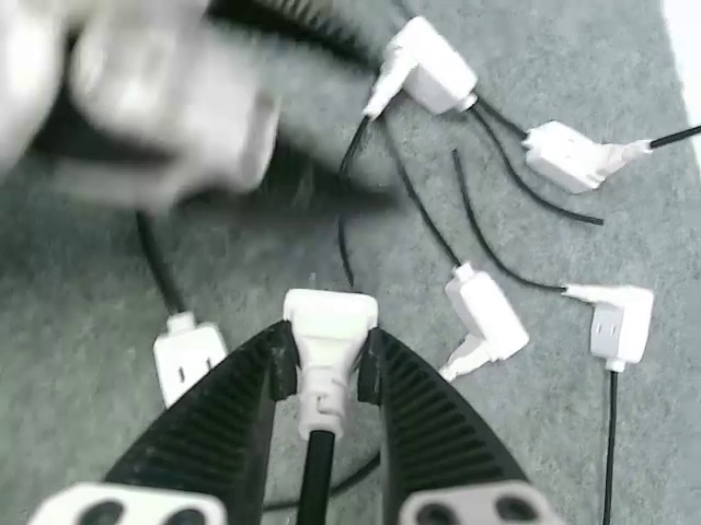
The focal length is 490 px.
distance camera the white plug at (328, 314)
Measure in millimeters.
133 mm.
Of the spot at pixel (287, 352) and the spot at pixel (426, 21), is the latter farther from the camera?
Yes.
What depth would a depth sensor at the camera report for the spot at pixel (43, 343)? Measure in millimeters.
209 mm.
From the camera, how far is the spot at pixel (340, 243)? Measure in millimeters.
264 mm.
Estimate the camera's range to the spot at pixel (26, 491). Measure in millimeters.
203 mm.
